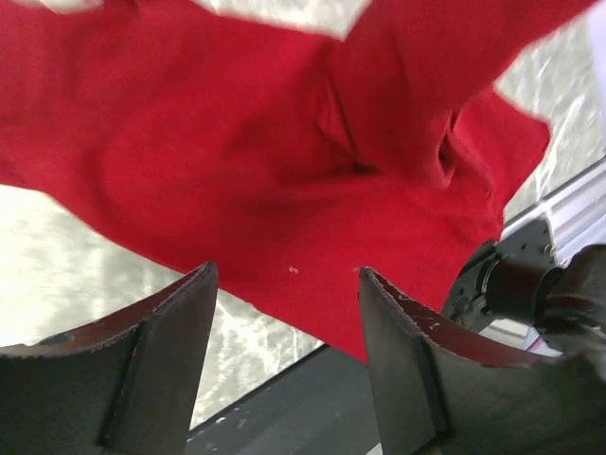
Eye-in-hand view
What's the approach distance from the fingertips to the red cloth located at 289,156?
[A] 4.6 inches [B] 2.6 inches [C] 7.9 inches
A
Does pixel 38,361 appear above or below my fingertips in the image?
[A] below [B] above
A
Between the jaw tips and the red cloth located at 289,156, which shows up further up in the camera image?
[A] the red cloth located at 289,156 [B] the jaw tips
A
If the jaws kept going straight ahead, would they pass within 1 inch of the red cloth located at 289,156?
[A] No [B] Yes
A
